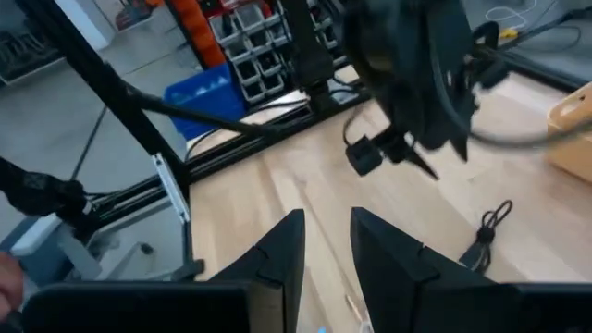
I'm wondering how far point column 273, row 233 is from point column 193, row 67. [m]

2.885 metres or so.

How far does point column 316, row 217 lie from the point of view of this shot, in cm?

50.8 centimetres or so.

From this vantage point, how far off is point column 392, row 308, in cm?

Somewhere near 6.9 centimetres.

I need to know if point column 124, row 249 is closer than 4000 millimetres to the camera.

yes

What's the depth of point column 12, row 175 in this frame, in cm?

It's about 56.4 centimetres away.

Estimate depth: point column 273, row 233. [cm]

That's 8.1 centimetres.

